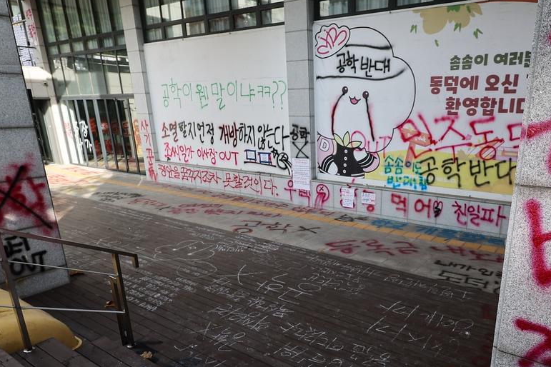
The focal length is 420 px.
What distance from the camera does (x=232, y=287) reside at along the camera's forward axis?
6690mm

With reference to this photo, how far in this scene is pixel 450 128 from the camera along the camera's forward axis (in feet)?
28.7

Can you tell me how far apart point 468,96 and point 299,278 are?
5175mm

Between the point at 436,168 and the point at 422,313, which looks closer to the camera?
the point at 422,313

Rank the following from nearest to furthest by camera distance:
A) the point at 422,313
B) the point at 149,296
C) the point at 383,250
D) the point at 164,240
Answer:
the point at 422,313, the point at 149,296, the point at 383,250, the point at 164,240

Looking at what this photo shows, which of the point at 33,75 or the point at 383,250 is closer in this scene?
the point at 383,250

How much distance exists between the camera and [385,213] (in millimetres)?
10039

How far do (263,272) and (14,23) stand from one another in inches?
836

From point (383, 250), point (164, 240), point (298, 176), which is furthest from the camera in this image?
point (298, 176)

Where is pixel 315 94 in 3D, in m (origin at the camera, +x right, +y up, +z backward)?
(1.10, 2.21, -11.03)

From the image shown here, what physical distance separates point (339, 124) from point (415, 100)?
2.12 meters

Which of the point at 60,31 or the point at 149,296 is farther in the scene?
the point at 60,31

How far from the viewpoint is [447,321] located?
5.13 m

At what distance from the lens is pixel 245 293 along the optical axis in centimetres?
643

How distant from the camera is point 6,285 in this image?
22.8 ft

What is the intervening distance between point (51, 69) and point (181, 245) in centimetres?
1587

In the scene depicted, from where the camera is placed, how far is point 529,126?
68.8 inches

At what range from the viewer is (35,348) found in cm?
468

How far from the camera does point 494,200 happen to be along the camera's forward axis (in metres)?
8.25

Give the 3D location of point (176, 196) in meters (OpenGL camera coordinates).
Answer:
(-2.90, -0.49, -13.73)

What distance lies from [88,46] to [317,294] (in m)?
16.3

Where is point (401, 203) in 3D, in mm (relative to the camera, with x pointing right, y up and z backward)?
(3022, -493, -9676)

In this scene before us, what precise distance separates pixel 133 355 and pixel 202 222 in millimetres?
5825
